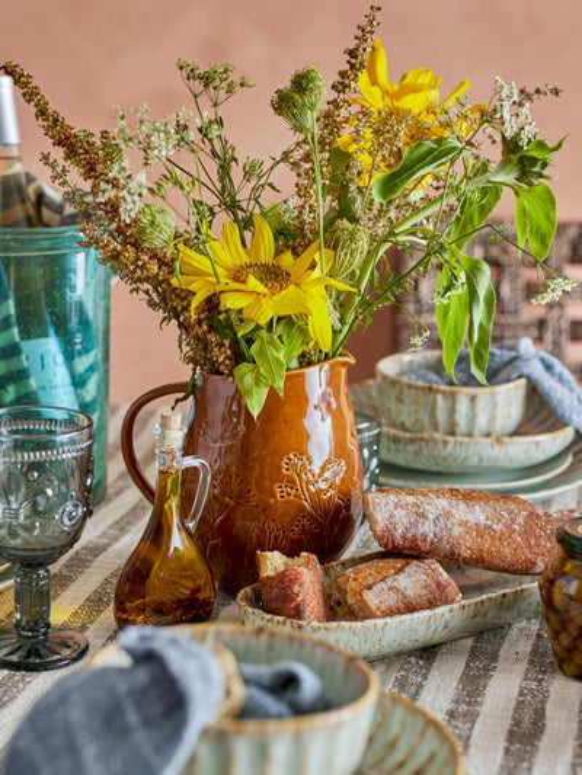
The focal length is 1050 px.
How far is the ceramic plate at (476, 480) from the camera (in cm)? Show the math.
Opposite edges: (378, 483), (569, 467)
True size: about 24.0 cm
Apparent size = sqrt((569 - 378)^2 + (483 - 467)^2) = 192 px
Distance = focal length * true size / apparent size = 1050 * 24.0 / 192 = 131.2 cm
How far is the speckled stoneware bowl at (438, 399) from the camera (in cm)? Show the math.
Opposite edges: (377, 388), (527, 400)
True size: about 19.5 cm
Apparent size = sqrt((527 - 377)^2 + (400 - 388)^2) = 150 px
Distance = focal length * true size / apparent size = 1050 * 19.5 / 150 = 136.5 cm
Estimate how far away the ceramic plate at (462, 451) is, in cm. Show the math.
Opposite edges: (357, 412), (565, 425)
True size: about 25.8 cm
Apparent size = sqrt((565 - 357)^2 + (425 - 412)^2) = 208 px
Distance = focal length * true size / apparent size = 1050 * 25.8 / 208 = 130.2 cm
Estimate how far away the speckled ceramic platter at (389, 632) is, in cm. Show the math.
Opposite edges: (237, 597), (538, 612)
True size: about 24.6 cm
Apparent size = sqrt((538 - 237)^2 + (612 - 597)^2) = 301 px
Distance = focal length * true size / apparent size = 1050 * 24.6 / 301 = 85.8 cm
